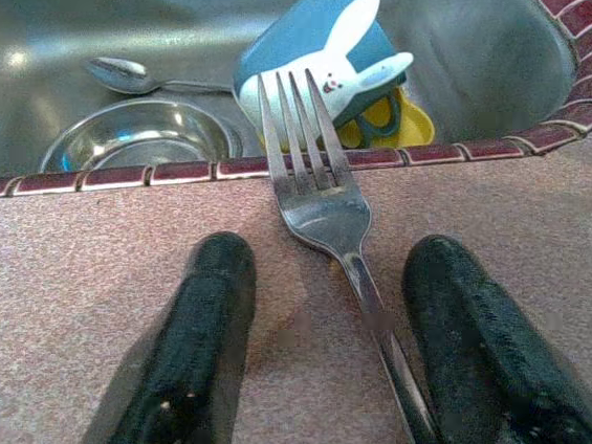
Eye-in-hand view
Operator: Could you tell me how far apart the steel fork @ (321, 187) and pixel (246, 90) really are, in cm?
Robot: 16.1 cm
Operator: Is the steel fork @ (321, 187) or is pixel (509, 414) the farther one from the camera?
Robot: The steel fork @ (321, 187)
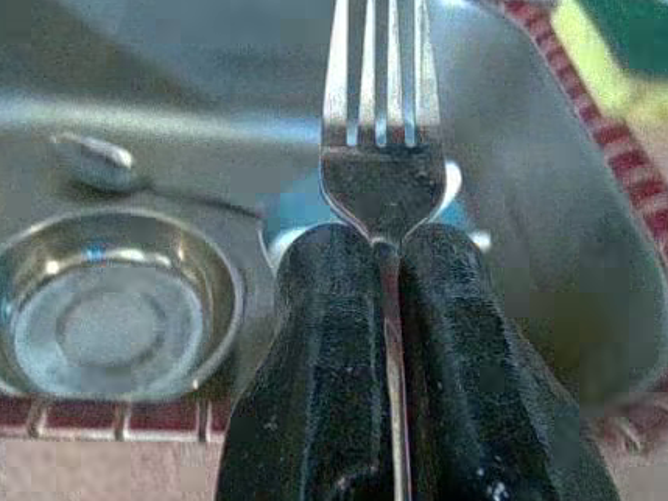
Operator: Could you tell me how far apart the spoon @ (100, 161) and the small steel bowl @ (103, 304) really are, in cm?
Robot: 11.3 cm
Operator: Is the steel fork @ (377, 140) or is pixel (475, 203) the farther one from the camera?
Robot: Pixel (475, 203)
